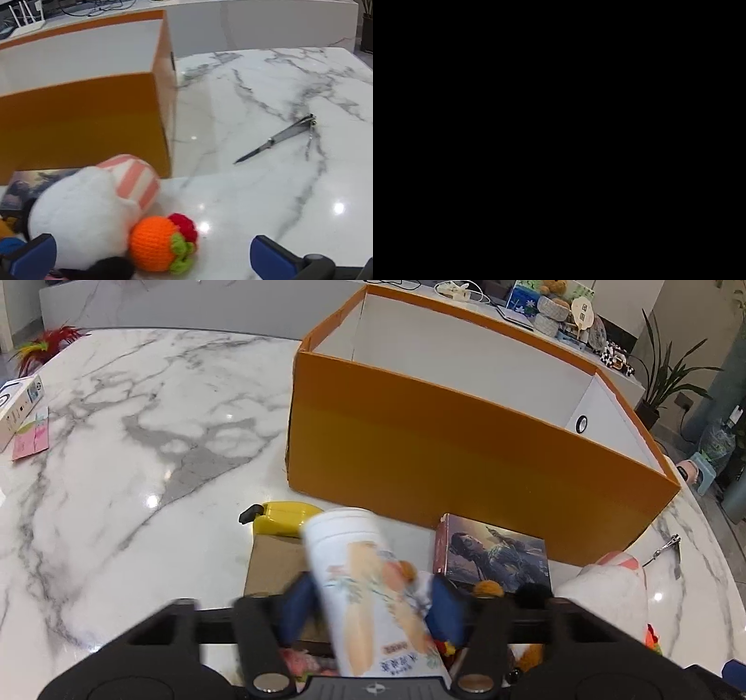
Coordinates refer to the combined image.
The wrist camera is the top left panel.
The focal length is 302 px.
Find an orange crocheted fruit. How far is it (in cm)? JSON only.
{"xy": [155, 242], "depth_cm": 20.8}
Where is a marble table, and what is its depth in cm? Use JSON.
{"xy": [320, 216], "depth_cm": 23.9}
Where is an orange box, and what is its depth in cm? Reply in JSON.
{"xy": [55, 132], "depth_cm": 27.4}
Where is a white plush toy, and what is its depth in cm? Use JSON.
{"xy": [83, 216], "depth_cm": 20.1}
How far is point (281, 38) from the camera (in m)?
1.355
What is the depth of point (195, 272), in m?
0.225
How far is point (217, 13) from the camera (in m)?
1.296
